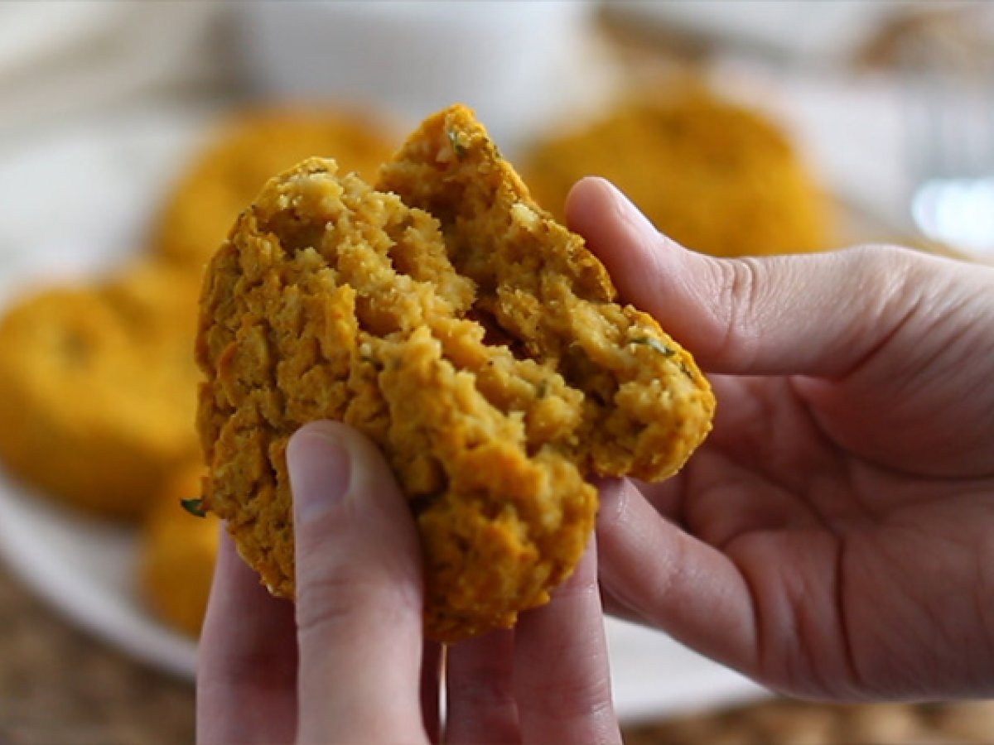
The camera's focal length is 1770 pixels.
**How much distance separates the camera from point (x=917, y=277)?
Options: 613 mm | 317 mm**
317 mm

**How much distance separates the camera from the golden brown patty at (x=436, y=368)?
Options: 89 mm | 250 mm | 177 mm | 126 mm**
250 mm

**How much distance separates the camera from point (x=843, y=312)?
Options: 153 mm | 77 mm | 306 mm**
306 mm

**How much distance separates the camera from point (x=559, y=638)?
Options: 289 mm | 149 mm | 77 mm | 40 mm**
289 mm

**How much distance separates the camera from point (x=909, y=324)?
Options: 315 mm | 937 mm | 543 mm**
315 mm

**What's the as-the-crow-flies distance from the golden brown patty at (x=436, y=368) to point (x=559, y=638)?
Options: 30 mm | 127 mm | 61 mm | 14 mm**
61 mm

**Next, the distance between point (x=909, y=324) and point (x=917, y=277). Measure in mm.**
9 mm.

